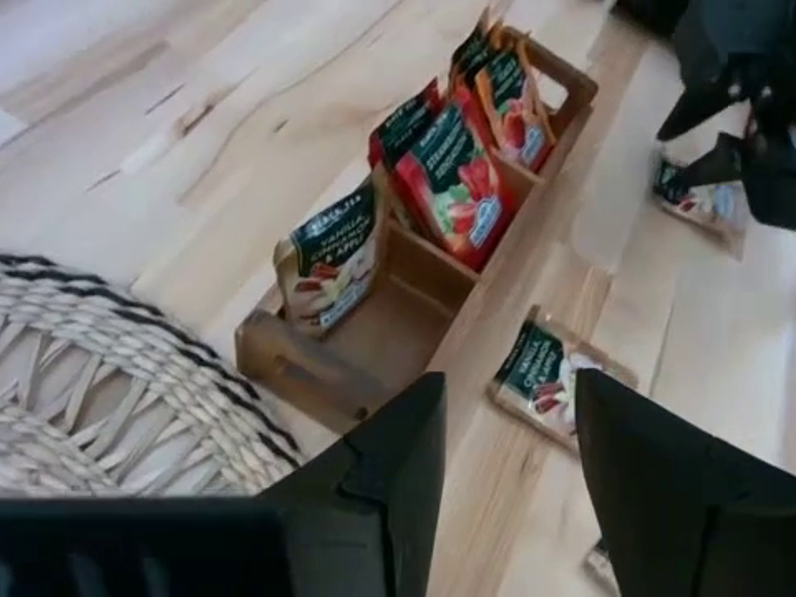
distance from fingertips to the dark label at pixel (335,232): 0.122 m
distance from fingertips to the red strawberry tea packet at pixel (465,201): 0.170 m
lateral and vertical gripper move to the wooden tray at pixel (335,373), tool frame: 0.057 m to the left and 0.035 m down
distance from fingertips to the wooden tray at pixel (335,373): 0.102 m
